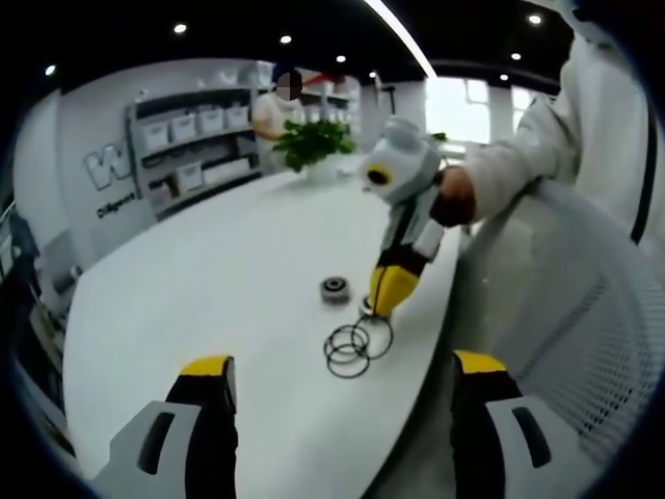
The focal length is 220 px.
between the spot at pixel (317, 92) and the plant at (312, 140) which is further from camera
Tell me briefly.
The spot at pixel (317, 92) is further.
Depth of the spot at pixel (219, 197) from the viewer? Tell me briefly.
Around 1032 mm.
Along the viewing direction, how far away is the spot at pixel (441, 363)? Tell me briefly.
Its depth is about 204 mm.
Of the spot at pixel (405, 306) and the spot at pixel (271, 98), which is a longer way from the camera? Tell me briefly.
My answer is the spot at pixel (271, 98).
